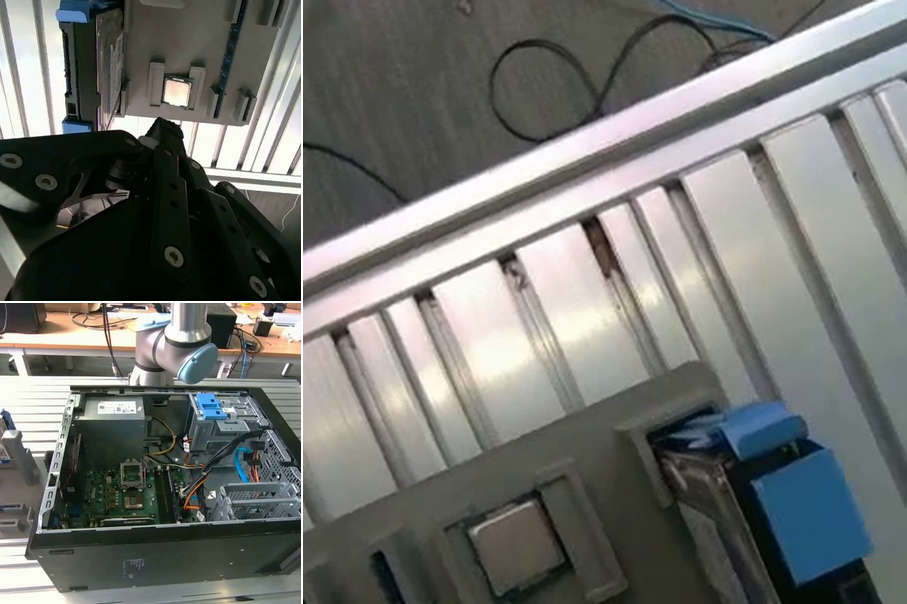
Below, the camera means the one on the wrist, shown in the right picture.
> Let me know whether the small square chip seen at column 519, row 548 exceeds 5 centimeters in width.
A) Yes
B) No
B)
